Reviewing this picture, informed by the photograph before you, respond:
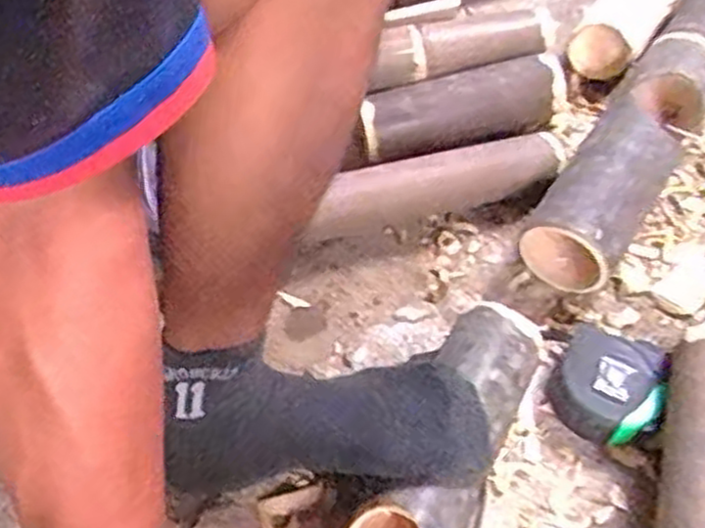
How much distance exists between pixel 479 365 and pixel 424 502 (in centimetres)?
10.8

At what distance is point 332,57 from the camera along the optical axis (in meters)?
0.353

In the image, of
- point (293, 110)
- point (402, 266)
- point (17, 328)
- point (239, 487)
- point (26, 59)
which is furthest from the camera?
point (402, 266)

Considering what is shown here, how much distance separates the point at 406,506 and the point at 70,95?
339 mm

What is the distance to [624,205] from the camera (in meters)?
0.630

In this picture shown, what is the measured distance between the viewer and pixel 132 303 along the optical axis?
12.35 inches

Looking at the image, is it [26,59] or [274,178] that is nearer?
[26,59]

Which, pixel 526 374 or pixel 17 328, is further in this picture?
pixel 526 374

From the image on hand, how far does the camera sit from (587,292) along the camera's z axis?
654 mm

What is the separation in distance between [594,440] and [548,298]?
0.124 meters

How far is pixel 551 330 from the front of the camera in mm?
631

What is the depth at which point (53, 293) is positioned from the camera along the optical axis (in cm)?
29.6

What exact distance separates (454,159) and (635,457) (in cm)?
28.2

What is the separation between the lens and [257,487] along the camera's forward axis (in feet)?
1.814

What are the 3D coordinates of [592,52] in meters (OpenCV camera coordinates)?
(0.225, -0.200, 0.763)

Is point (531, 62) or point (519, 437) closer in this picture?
point (519, 437)

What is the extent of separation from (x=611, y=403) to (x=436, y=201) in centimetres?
23.0

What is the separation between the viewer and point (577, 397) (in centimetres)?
58.7

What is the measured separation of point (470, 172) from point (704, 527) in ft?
1.097

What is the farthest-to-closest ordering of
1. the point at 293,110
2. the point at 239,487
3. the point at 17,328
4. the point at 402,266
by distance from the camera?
the point at 402,266, the point at 239,487, the point at 293,110, the point at 17,328

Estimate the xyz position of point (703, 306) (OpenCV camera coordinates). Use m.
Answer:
(0.281, 0.034, 0.667)

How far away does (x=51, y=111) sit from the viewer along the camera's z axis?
0.832ft

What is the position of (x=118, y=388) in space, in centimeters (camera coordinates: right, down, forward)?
(-9.4, 5.1, 30.9)
